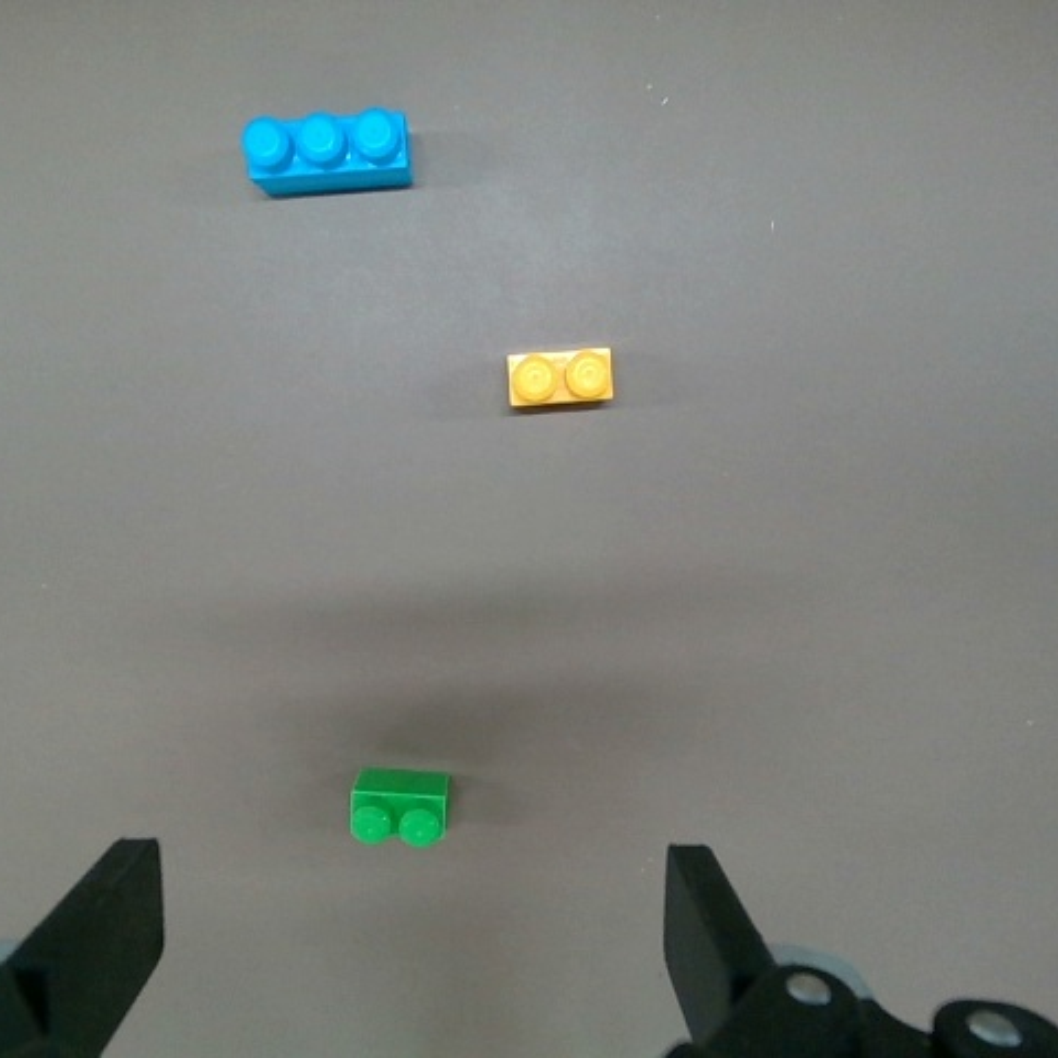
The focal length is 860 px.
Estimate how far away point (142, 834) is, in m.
0.61
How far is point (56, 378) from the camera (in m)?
0.56
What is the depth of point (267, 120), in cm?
48.7
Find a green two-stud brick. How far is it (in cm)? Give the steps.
Pixel: (400, 803)
Edges: (351, 805), (445, 809)
Size in pixels = √((445 - 351)² + (809 - 805)²) = 94 px
True size ≈ 6.3 cm
Distance = focal length · true size / size in pixels = 860 · 6.3 / 94 = 57.6 cm
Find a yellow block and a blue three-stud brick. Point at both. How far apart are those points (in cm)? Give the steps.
Yellow block: pixel (576, 375), depth ≈ 51.5 cm
Blue three-stud brick: pixel (320, 153), depth ≈ 48.9 cm
Gap in the image plane ≈ 19.4 cm
Depth gap = 51.5 - 48.9 = 2.6 cm
Total distance = √(gap in the image plane² + depth gap²) = √(19.4² + 2.6²) = 19.6 cm
